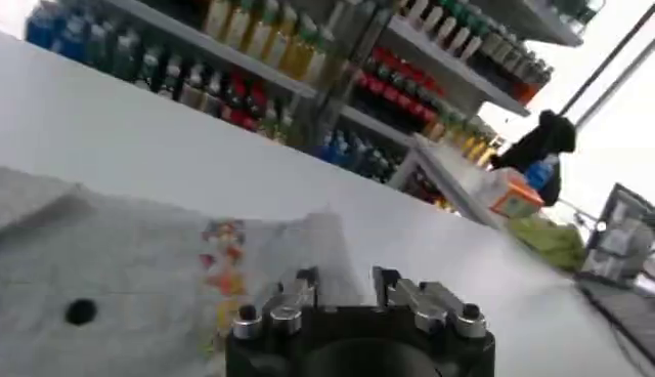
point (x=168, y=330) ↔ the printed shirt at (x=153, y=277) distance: 0.04 metres
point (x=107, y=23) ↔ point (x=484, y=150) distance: 1.59 metres
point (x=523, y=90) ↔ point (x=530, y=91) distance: 0.03 metres
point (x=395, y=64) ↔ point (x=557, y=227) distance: 0.84 metres
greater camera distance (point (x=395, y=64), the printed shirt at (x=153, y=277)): Point (x=395, y=64)
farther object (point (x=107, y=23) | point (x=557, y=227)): Point (x=107, y=23)
